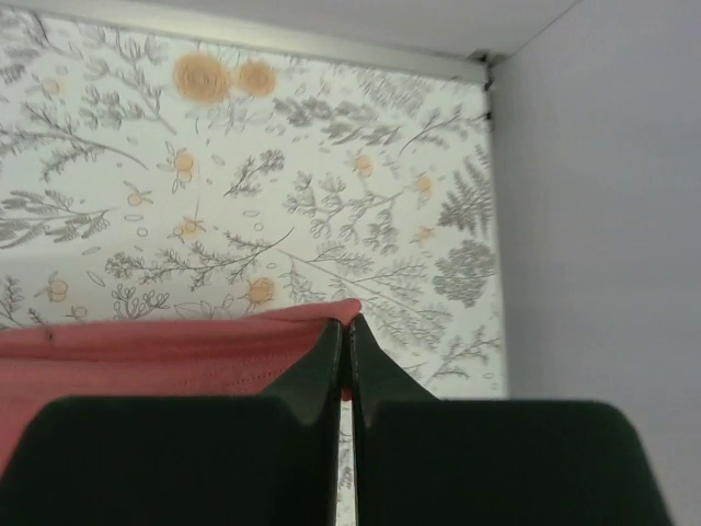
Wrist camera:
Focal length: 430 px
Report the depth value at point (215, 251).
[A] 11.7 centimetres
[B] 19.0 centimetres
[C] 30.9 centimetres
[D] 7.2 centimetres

[C]

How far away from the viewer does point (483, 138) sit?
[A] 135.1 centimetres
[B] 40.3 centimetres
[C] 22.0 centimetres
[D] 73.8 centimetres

[B]

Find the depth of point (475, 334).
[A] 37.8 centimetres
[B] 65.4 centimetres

[A]

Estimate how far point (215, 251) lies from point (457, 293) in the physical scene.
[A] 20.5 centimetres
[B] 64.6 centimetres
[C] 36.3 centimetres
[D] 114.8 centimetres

[A]

